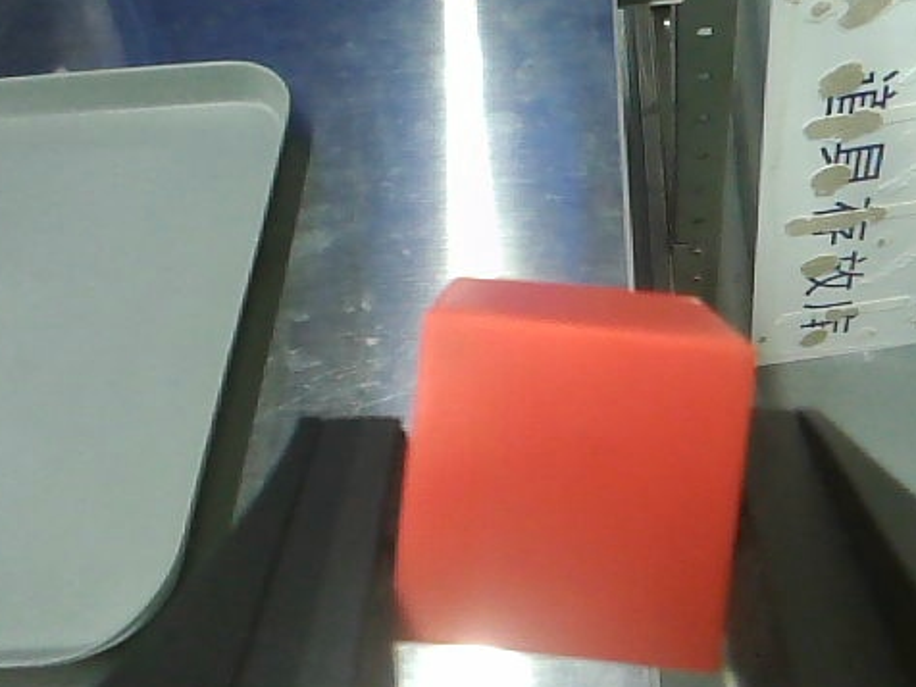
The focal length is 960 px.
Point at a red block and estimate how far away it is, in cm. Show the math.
Pixel: (576, 458)
Edge pixels: (409, 453), (740, 488)
Size in the image = √((740 - 409)² + (488 - 453)²) = 333 px
Actual size ≈ 3.1 cm
Distance = focal length · actual size / size in the image = 960 · 3.1 / 333 = 8.9 cm
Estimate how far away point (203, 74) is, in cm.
40.6
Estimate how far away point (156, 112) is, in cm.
41.1
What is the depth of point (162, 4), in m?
0.467
